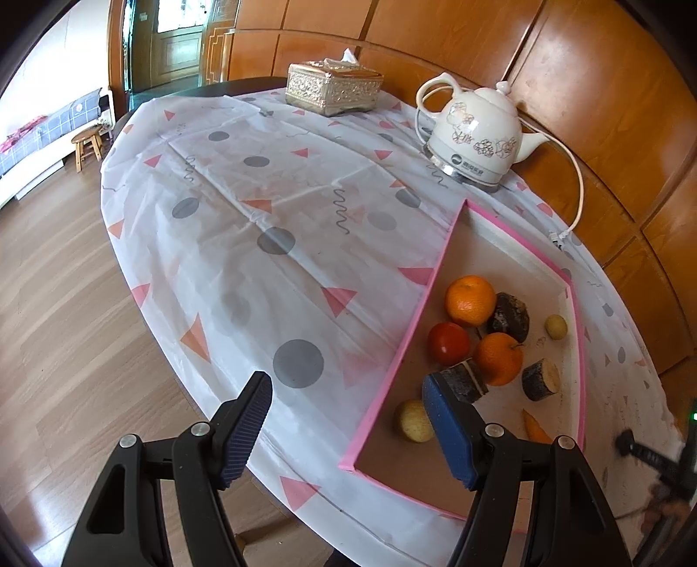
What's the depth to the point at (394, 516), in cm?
About 12.6 cm
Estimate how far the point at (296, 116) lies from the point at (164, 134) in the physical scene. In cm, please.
About 22.2 cm
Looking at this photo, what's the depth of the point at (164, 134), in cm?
About 27.2 cm
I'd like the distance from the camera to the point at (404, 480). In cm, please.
About 13.0 cm
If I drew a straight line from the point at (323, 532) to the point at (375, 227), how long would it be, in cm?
About 25.4 cm
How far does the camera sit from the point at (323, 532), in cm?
About 12.5 cm
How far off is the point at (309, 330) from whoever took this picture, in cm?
About 17.1 cm
